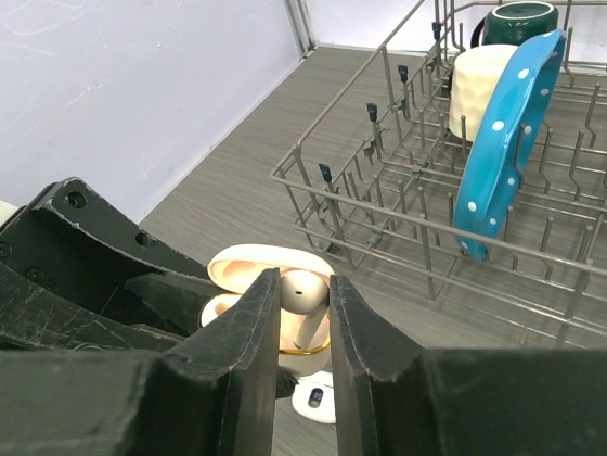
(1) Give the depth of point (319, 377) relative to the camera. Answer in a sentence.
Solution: The estimated depth of point (319, 377) from the camera is 39.9 cm.
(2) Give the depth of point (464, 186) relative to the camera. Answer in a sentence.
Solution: The estimated depth of point (464, 186) from the camera is 30.3 cm.
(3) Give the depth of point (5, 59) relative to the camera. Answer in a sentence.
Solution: The estimated depth of point (5, 59) from the camera is 52.6 cm.
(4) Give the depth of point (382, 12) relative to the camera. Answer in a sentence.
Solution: The estimated depth of point (382, 12) from the camera is 75.1 cm.
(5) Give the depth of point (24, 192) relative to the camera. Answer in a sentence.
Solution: The estimated depth of point (24, 192) from the camera is 58.6 cm.
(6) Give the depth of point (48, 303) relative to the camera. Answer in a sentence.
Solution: The estimated depth of point (48, 303) from the camera is 15.3 cm.
